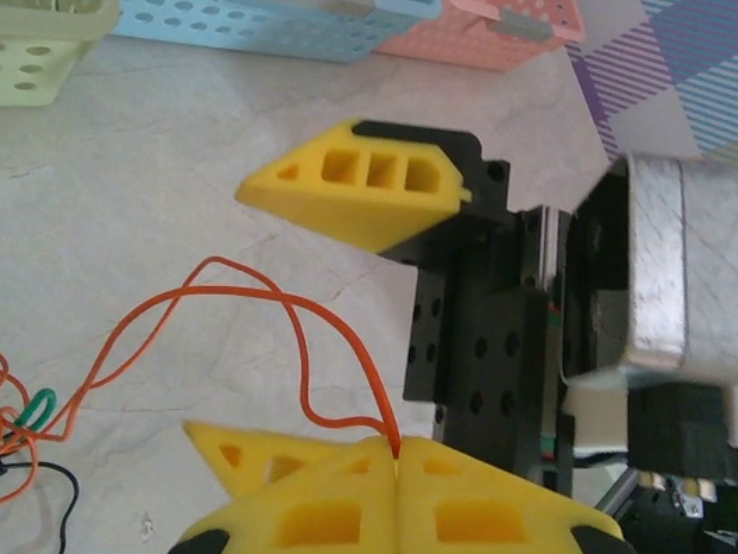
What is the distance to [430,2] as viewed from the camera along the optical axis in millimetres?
341

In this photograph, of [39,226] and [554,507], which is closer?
[554,507]

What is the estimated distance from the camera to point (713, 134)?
2.014ft

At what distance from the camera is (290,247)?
1.077 feet

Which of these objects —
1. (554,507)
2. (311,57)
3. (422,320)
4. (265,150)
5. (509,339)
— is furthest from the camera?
(311,57)

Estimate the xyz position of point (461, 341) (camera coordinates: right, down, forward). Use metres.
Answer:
(0.030, 0.021, 0.175)

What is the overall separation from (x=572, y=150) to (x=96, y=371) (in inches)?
20.25

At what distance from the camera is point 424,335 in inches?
7.53

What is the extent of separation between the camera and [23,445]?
0.731ft

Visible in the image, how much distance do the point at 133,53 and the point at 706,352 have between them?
1.007ft

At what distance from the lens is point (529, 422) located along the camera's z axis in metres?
0.141

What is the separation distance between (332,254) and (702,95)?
20.87 inches

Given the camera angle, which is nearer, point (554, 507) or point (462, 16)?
point (554, 507)

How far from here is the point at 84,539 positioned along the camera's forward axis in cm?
23.1

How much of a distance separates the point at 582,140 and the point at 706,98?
16.0cm

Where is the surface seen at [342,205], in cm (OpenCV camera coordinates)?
(-0.8, -2.1, 15.9)

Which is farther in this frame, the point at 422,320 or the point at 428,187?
the point at 422,320

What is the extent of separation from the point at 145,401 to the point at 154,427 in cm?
1.3

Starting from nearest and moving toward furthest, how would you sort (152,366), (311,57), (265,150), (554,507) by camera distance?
(554,507) → (152,366) → (265,150) → (311,57)

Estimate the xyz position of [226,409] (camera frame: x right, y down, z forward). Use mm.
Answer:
(-71, 67, 281)

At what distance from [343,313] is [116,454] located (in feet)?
0.476

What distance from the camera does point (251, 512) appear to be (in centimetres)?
6.9

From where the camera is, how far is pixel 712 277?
0.090 metres
